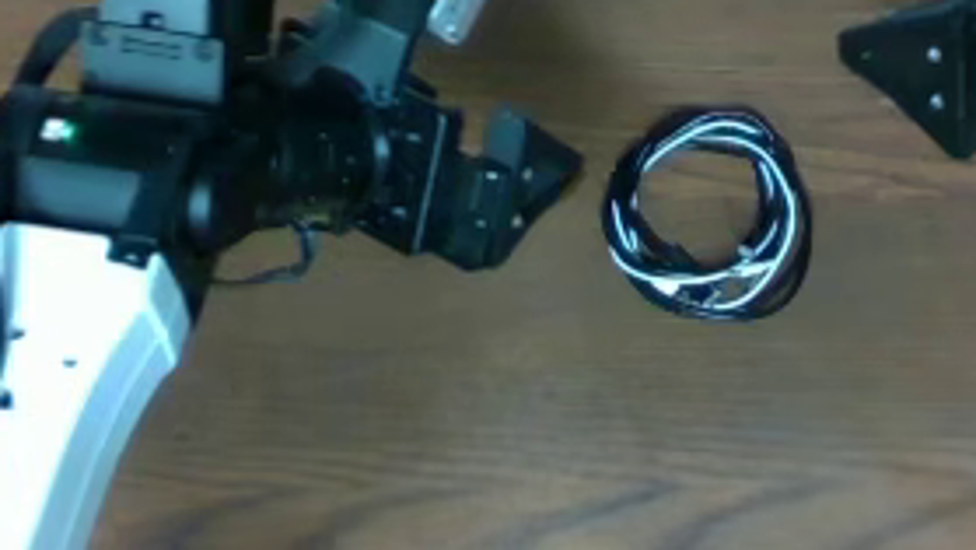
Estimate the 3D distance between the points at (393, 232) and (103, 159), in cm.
16.9
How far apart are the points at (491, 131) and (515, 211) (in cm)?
4.8
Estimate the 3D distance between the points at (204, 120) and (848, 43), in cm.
30.7
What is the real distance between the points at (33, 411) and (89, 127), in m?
0.099
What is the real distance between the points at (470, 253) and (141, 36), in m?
0.166
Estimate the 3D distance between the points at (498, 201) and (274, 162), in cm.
9.3
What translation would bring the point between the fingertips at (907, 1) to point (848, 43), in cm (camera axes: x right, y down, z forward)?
-3.3, 2.4, -3.2
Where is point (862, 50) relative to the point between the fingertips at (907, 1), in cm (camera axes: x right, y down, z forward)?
-2.8, 2.8, -3.7
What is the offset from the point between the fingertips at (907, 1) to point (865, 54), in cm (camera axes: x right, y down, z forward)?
-2.6, 3.0, -3.7
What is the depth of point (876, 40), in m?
0.681
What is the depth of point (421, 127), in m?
0.635
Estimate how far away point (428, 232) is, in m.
0.648
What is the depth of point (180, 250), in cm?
50.8
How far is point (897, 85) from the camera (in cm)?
68.3
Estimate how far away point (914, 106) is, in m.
0.677
